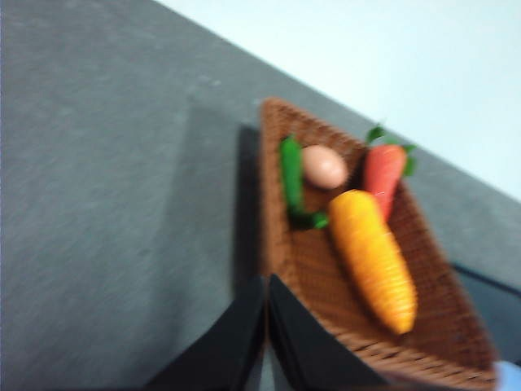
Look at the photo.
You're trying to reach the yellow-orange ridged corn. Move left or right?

right

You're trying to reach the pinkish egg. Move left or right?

right

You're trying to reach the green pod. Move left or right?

right

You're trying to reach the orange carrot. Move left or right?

right

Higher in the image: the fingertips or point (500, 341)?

the fingertips

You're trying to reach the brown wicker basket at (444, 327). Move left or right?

right

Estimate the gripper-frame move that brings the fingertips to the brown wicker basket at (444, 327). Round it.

15 centimetres to the right, 14 centimetres down, 15 centimetres forward

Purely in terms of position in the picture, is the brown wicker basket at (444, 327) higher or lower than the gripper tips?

lower

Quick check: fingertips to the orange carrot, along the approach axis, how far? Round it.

30 centimetres

